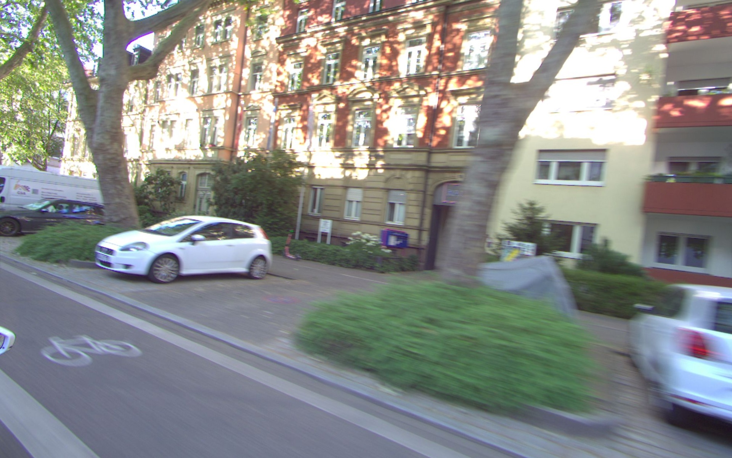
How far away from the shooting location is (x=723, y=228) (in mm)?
13134

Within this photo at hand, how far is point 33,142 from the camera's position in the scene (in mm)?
34876

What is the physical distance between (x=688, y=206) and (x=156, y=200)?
27715mm

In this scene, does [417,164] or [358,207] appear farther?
[358,207]

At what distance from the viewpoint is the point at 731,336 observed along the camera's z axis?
3506mm

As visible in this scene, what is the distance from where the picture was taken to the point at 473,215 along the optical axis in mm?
5464

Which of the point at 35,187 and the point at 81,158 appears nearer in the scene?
the point at 35,187

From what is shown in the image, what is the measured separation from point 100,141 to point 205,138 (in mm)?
16766

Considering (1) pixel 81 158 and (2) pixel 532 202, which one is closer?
(2) pixel 532 202

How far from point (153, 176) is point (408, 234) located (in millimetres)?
19739

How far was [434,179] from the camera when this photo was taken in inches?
686

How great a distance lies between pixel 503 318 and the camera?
15.4 ft

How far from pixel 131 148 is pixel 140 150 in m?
1.93

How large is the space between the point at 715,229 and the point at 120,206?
19.3 metres

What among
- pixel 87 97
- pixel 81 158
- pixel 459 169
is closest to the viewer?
pixel 87 97

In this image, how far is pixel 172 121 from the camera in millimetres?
27861

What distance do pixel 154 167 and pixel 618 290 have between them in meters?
29.7

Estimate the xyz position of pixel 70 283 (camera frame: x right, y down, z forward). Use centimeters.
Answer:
(-577, 83, 731)

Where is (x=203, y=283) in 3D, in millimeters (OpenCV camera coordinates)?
(-3838, 992, 8784)

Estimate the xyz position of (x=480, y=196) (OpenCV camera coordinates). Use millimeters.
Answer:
(1625, -591, 5413)

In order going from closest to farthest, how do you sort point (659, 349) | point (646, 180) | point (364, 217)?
point (659, 349) → point (646, 180) → point (364, 217)

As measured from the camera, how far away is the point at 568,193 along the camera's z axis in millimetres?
14548

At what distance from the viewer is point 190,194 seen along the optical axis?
25.9 m
